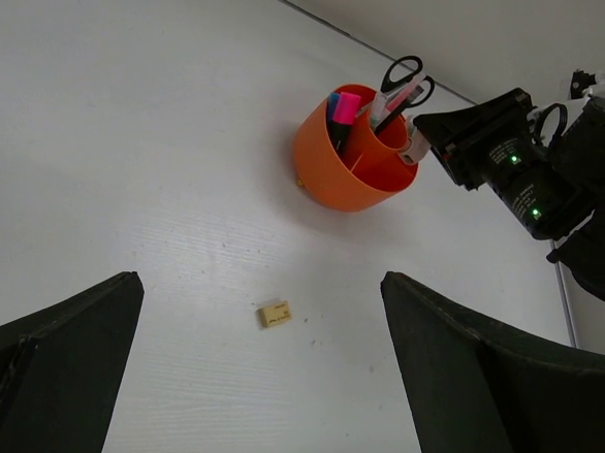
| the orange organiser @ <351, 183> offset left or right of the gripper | Right 9.1 cm |
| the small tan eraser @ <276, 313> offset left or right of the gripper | Right 0.5 cm |
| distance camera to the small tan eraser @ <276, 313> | 44.7 cm |
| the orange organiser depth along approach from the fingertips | 25.6 cm |
